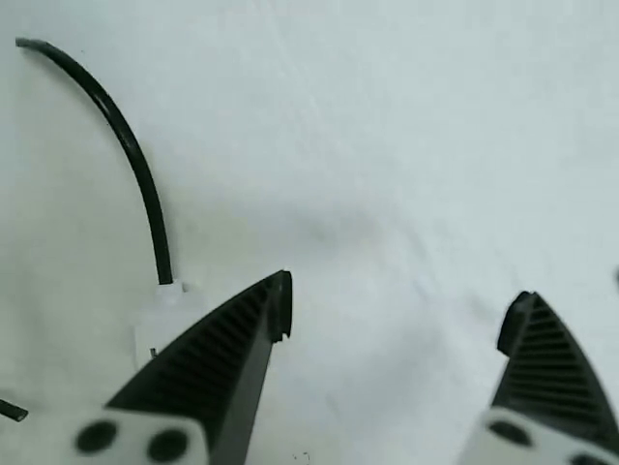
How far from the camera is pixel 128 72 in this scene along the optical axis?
0.161 metres

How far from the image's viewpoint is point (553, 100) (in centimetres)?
15.0

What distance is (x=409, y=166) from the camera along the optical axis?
162 mm

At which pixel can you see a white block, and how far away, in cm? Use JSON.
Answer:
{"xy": [160, 315], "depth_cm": 19.4}

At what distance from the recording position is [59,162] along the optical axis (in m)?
0.174

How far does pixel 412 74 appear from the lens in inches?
5.96

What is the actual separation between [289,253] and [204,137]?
0.187 feet

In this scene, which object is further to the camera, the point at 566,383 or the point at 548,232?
the point at 548,232

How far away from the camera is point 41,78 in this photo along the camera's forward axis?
0.539 ft

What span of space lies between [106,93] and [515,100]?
0.473ft

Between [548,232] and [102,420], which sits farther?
[548,232]

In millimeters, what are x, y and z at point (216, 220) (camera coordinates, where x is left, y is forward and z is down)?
(36, 180, -2)

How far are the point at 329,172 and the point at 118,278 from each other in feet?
0.333

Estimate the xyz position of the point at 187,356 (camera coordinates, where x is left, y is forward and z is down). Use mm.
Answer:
(25, 94, 28)

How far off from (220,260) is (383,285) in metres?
0.069

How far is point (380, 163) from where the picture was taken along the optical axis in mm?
163

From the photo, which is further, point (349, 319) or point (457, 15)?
point (349, 319)

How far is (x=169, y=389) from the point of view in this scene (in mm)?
85
